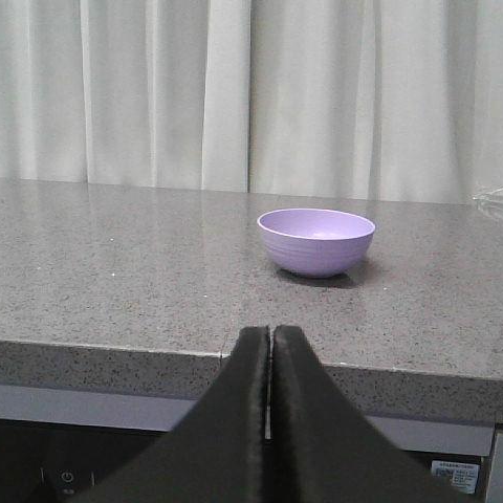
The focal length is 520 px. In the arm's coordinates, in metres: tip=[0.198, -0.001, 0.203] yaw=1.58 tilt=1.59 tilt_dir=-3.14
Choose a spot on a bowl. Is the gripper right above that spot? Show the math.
Bowl: pixel (315, 241)
Where the gripper would land: below the picture
Offset right in the picture ≈ 0.052 m
Offset up in the picture ≈ 0.394 m
Picture right, in the arm's axes = (cos(yaw), sin(yaw)) = (cos(1.58), sin(1.58)) = (-0.009, 1.000)
Picture up, in the arm's axes = (-sin(yaw), cos(yaw)) = (-1.000, -0.009)
Move = offset right × picture right + offset up × picture up = 0.052 × (-0.009, 1.000) + 0.394 × (-1.000, -0.009) = (-0.394, 0.048) m
New position = tip + move = (0.198, -0.001) + (-0.394, 0.048) = (-0.196, 0.047) m
Length of the move = √((-0.394)² + 0.048²) = 0.397 m
Lined up (within 0.02 m)? 0.397 ≥ 0.02, so no
